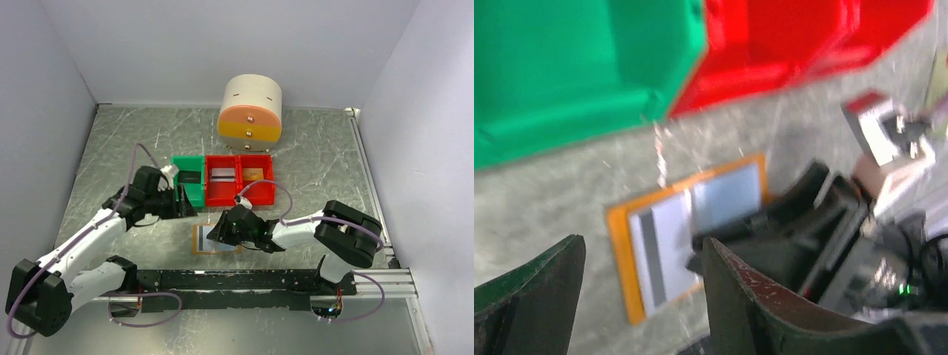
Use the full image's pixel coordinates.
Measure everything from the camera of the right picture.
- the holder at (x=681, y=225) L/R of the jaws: Right
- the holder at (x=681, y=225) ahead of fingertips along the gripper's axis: 9.1 centimeters
